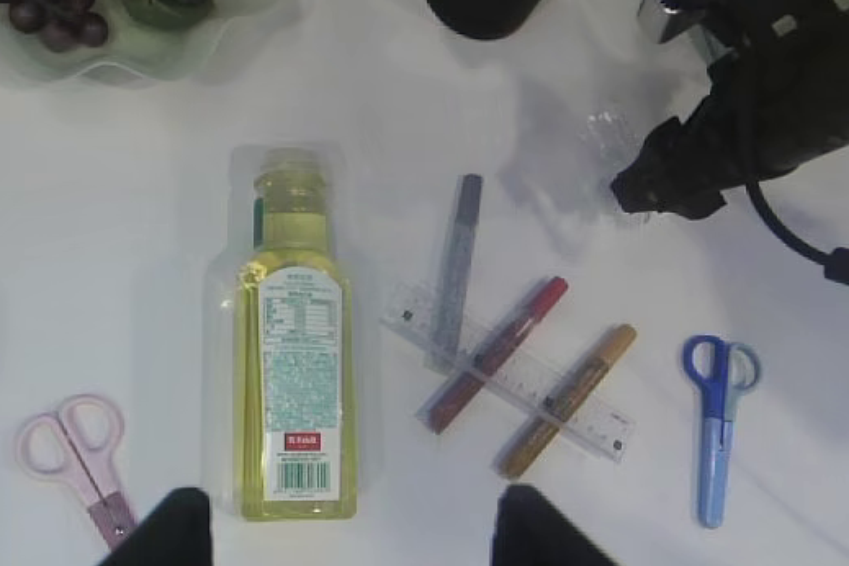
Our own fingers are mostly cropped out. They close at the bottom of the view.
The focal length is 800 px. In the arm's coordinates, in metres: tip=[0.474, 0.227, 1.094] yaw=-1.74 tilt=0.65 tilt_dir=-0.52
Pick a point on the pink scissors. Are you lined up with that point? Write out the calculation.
Pink scissors: at (85, 463)
Going straight down, the gripper lands at: (190, 527)
Gap right in the picture ≈ -0.056 m
Gap up in the picture ≈ 0.032 m
Picture right, in the arm's axes = (cos(yaw), sin(yaw)) = (cos(-1.74), sin(-1.74)) = (-0.168, -0.986)
Picture up, in the arm's axes = (-sin(yaw), cos(yaw)) = (0.986, -0.168)
Move = gap right × picture right + gap up × picture up = -0.056 × (-0.168, -0.986) + 0.032 × (0.986, -0.168) = (0.041, 0.050) m
Goal = tip + move = (0.474, 0.227) + (0.041, 0.050) = (0.515, 0.277) m
Length of the move = √(0.041² + 0.050²) = 0.065 m
Lined up (within 0.02 m)? 0.065 ≥ 0.02, so no
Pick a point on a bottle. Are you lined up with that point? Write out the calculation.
Bottle: at (293, 339)
Going straight down, the gripper lands at: (190, 527)
Gap right in the picture ≈ 0.041 m
Gap up in the picture ≈ 0.091 m
Picture right, in the arm's axes = (cos(yaw), sin(yaw)) = (cos(-1.74), sin(-1.74)) = (-0.168, -0.986)
Picture up, in the arm's axes = (-sin(yaw), cos(yaw)) = (0.986, -0.168)
Move = gap right × picture right + gap up × picture up = 0.041 × (-0.168, -0.986) + 0.091 × (0.986, -0.168) = (0.083, -0.056) m
Goal = tip + move = (0.474, 0.227) + (0.083, -0.056) = (0.557, 0.171) m
Length of the move = √(0.083² + (-0.056)²) = 0.100 m
Lined up (within 0.02 m)? 0.100 ≥ 0.02, so no
